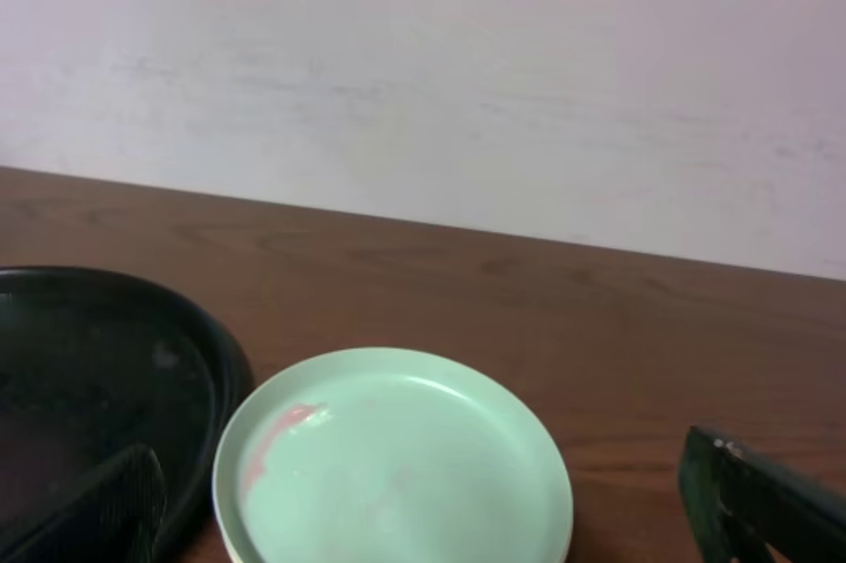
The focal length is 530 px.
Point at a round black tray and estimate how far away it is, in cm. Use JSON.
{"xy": [63, 363], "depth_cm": 35.9}
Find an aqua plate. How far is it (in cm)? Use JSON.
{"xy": [389, 475], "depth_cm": 29.5}
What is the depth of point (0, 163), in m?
0.679
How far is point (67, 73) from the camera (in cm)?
60.4
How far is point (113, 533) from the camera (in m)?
0.081
